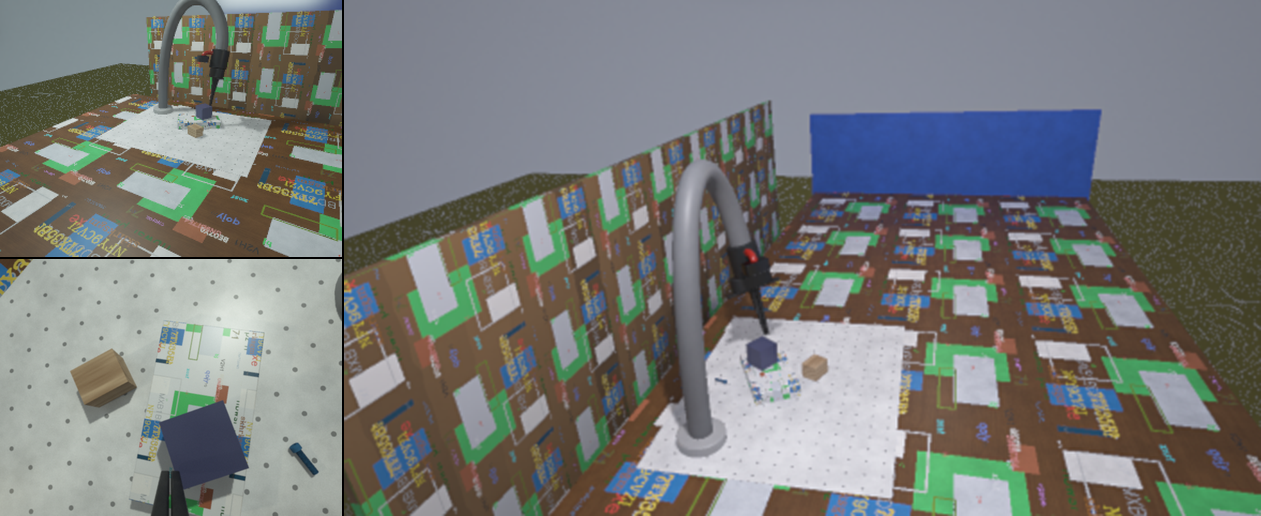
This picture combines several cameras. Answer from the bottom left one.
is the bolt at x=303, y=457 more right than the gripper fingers Yes
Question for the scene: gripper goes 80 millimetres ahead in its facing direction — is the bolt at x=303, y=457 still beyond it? No
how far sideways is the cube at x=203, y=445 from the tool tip Right 2.2 centimetres
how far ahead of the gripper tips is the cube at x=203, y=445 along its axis Approximately 0.7 centimetres
